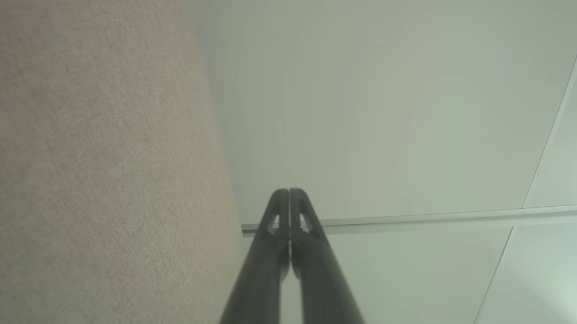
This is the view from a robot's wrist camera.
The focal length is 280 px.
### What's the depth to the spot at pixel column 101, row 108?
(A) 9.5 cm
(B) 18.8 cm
B

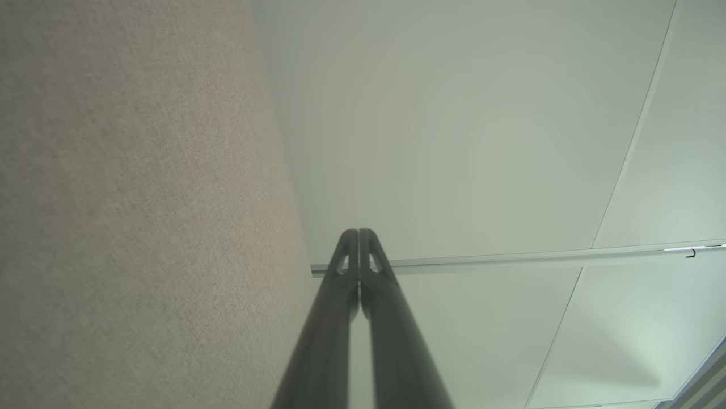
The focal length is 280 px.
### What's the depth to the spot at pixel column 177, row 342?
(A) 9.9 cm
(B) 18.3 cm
B

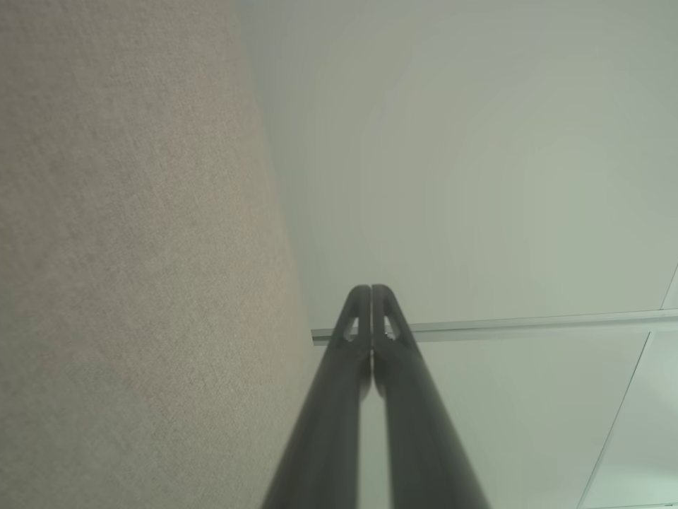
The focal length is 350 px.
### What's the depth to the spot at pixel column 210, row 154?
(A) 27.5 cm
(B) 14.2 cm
A

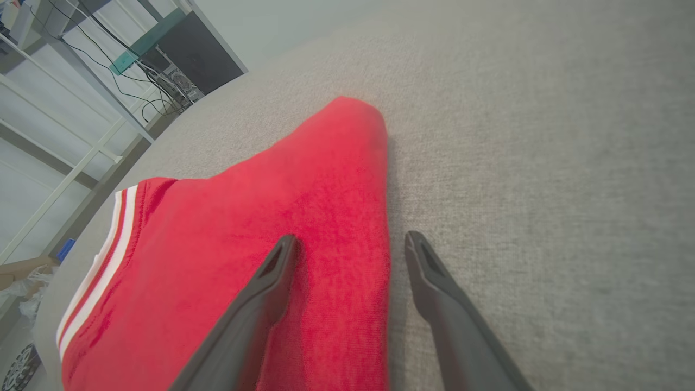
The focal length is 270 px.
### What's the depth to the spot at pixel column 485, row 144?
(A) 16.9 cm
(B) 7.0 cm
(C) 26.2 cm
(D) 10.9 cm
D

